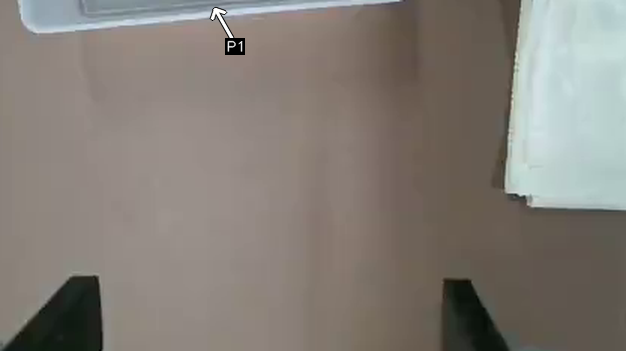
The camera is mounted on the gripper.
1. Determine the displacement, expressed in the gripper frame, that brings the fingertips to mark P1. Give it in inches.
left 2.9; up 3.3; forward 13.8
